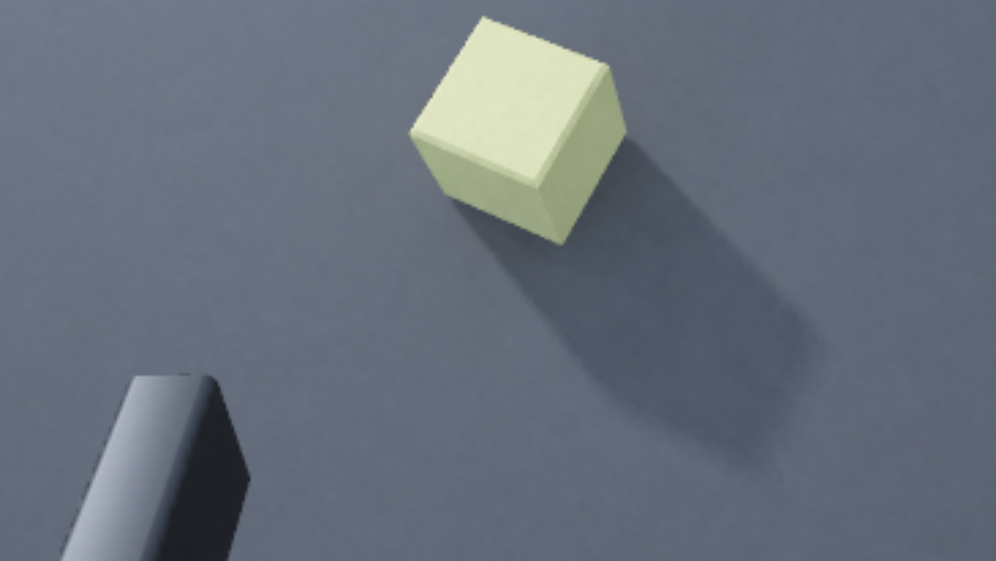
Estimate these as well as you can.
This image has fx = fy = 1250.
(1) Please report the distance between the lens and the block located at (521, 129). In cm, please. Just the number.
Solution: 18.0
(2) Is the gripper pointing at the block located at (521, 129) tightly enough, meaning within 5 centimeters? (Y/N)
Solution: Y
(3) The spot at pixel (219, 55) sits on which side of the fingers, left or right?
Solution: left
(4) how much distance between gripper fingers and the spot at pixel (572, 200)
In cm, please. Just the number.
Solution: 8.5
